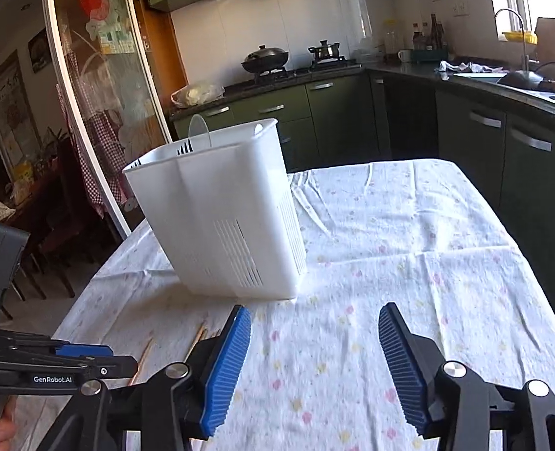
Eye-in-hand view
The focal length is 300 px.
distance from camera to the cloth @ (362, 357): 0.209 m
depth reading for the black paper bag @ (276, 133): not in this picture
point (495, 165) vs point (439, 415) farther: point (495, 165)
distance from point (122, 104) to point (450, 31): 1.910 m
